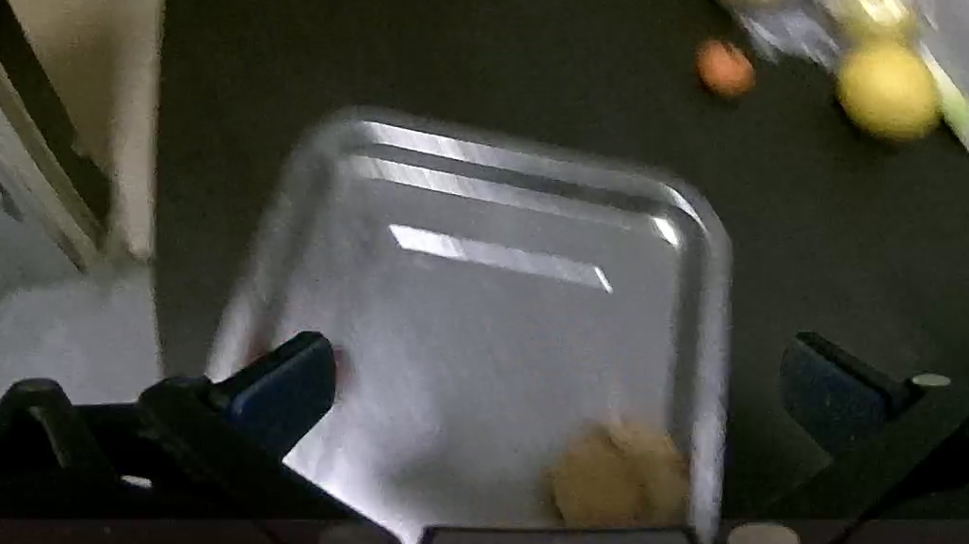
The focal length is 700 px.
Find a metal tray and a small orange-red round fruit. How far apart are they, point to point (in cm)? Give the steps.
Metal tray: pixel (503, 297), depth ≈ 30.6 cm
Small orange-red round fruit: pixel (728, 72), depth ≈ 38.1 cm
Offset in the image plane ≈ 16.4 cm
Depth offset = 38.1 - 30.6 = 7.5 cm
Distance = sqrt(offset in the image plane^2 + depth offset^2) = sqrt(16.4^2 + 7.5^2) = 18.0 cm
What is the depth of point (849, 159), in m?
0.39
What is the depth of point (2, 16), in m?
0.69
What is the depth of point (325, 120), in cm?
34.4
